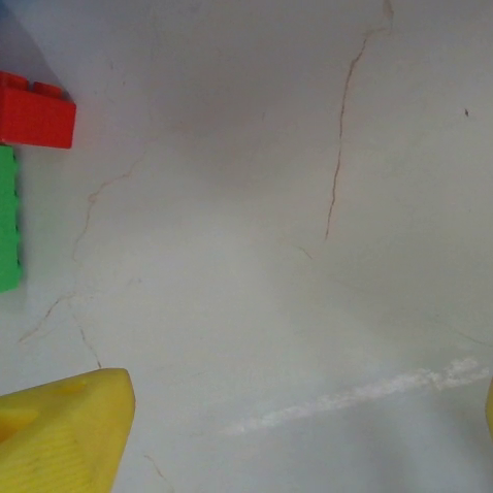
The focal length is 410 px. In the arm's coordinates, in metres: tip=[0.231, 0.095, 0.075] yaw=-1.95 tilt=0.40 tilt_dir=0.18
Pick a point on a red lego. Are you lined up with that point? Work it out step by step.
Red lego: at (17, 113)
Going straight down, the gripper lands at: (345, 312)
Error right in the picture: about -0.119 m
Error up in the picture: about 0.073 m
Picture right, in the arm's axes = (cos(yaw), sin(yaw)) = (cos(-1.95), sin(-1.95)) = (-0.370, -0.929)
Picture up, in the arm's axes = (-sin(yaw), cos(yaw)) = (0.929, -0.370)
Move = error right * picture right + error up * picture up = -0.119 * (-0.370, -0.929) + 0.073 * (0.929, -0.370) = (0.112, 0.084) m
New position = tip + move = (0.231, 0.095) + (0.112, 0.084) = (0.343, 0.179) m
Length of the move = sqrt(0.112^2 + 0.084^2) = 0.140 m
Lined up (within 0.02 m)? 0.140 >= 0.02, so no
